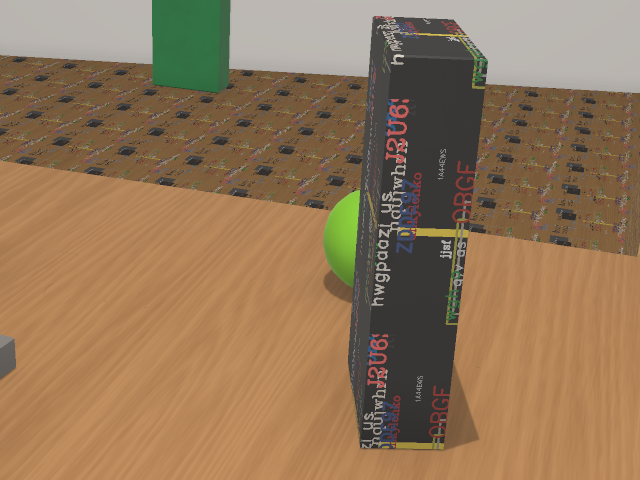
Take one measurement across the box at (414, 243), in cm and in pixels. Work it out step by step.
Real size ≈ 19.2 cm
Opposite edges: (400, 448), (431, 18)
Size in the image = √((431 − 400)² + (448 − 18)²) = 431 px
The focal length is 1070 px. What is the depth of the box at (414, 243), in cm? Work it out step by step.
Depth = focal length × real size ÷ size in the image = 1070 × 19.2 ÷ 431 = 47.7 cm
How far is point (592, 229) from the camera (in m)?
2.484
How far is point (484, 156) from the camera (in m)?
2.960
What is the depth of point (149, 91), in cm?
340.5
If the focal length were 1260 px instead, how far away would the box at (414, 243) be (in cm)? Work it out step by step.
Depth = focal length × real size ÷ size in the image = 1260 × 19.2 ÷ 431 = 56.1 cm
